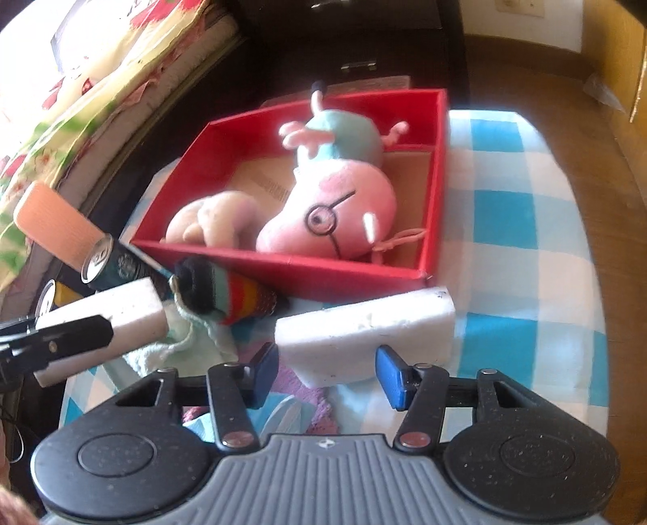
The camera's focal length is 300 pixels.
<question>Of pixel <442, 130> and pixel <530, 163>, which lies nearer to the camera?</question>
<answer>Pixel <442, 130></answer>
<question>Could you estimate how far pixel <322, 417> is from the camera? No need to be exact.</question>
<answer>0.19 m</answer>
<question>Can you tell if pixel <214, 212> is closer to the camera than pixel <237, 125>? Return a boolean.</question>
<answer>True</answer>
